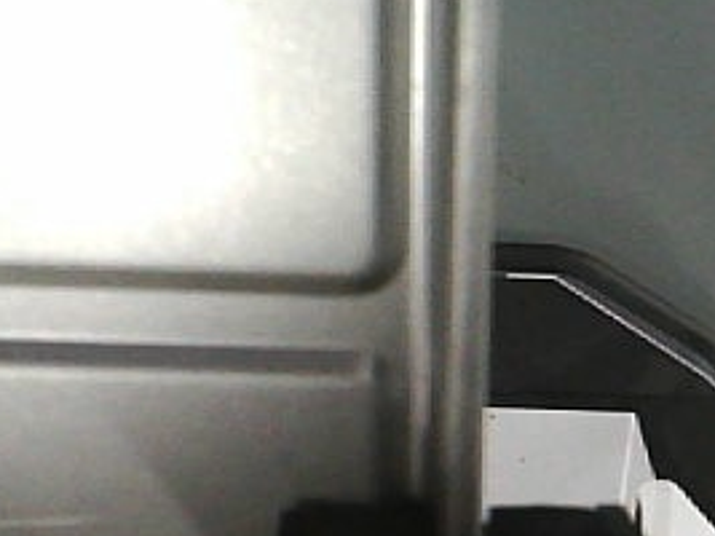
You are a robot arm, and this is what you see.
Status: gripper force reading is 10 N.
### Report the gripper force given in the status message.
The gripper force is 10 N.

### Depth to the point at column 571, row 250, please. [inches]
About 44.9 inches

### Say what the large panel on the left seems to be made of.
It seems to be made of metal.

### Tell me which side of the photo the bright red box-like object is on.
The box-like object is white, not red, and it is at the lower right.

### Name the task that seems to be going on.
Unclear, perhaps handling a ridged panel

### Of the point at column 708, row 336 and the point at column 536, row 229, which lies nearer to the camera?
The point at column 708, row 336

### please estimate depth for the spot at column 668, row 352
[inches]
About 40.8 inches

